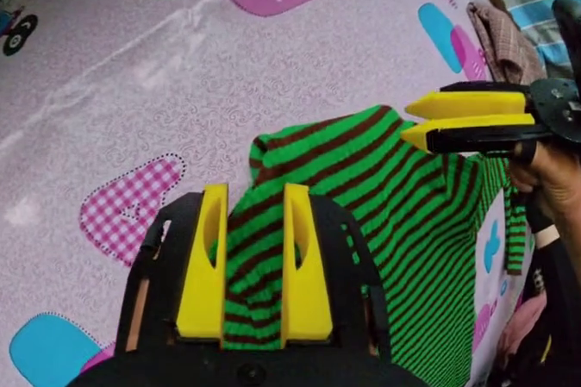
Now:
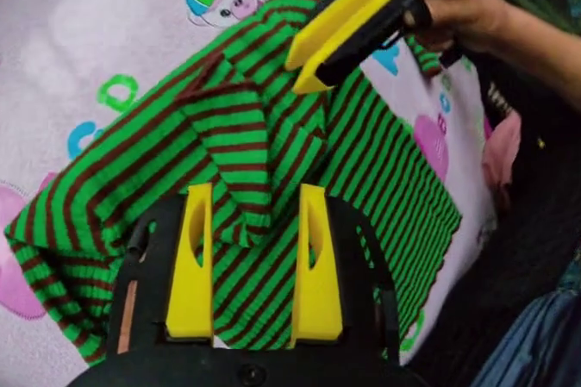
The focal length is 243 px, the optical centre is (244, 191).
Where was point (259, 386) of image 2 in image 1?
on the gripper
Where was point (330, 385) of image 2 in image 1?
on the gripper
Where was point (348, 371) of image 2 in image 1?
on the gripper
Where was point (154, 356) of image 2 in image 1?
on the gripper
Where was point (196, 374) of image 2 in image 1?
on the gripper
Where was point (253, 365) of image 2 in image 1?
on the gripper
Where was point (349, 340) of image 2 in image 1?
on the gripper
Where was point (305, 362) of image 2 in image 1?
on the gripper
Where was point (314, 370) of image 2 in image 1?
on the gripper
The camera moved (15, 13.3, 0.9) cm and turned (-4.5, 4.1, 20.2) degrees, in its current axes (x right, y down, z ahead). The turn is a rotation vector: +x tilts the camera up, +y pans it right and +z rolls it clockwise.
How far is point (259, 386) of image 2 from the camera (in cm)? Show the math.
In image 1: it moves with the camera, so can't triangulate
Depth: about 4.4 cm
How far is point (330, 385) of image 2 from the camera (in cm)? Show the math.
In image 1: it moves with the camera, so can't triangulate
Depth: about 4.3 cm
